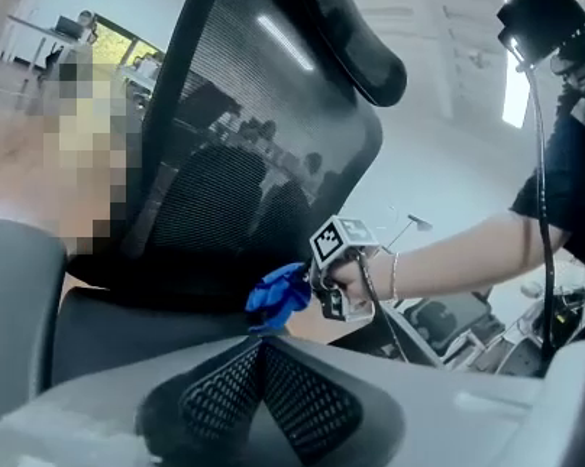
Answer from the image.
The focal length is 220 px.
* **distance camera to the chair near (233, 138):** 28.9 centimeters
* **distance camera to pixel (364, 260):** 33.0 centimeters
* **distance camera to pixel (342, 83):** 39.4 centimeters
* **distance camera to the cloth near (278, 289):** 44.1 centimeters
